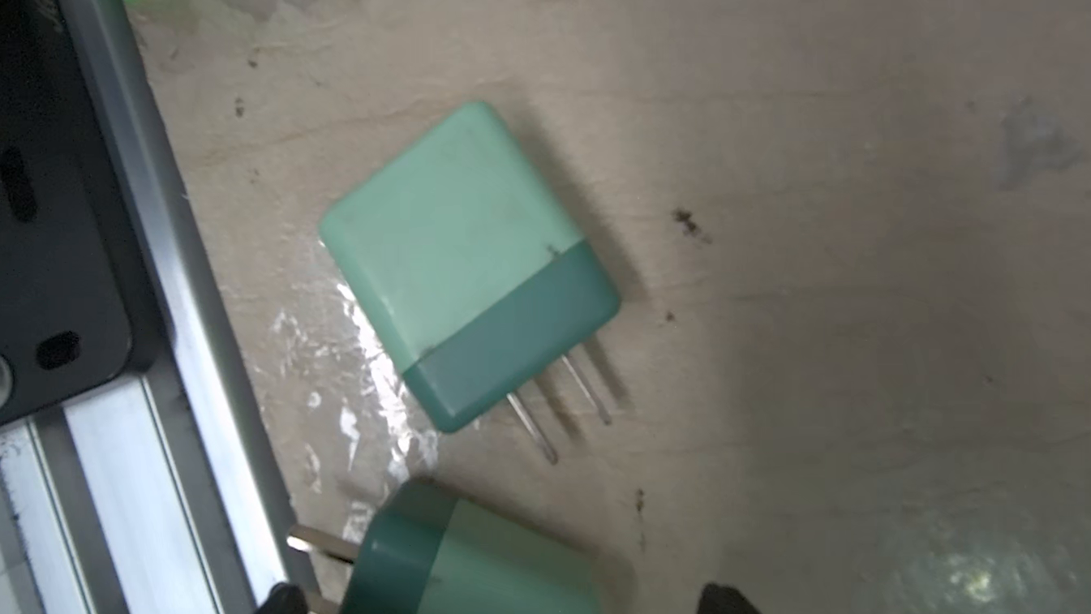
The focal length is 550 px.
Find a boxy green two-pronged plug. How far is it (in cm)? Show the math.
Position in the image: (473, 270)
Endpoints: (394, 363), (580, 233)
Size in pixels = √((580 - 394)² + (363 - 233)²) = 227 px
Actual size ≈ 4.0 cm
Distance = focal length × actual size / size in pixels = 550 × 4.0 / 227 = 9.7 cm
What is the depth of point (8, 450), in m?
0.130
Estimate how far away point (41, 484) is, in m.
0.130
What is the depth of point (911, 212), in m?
0.117
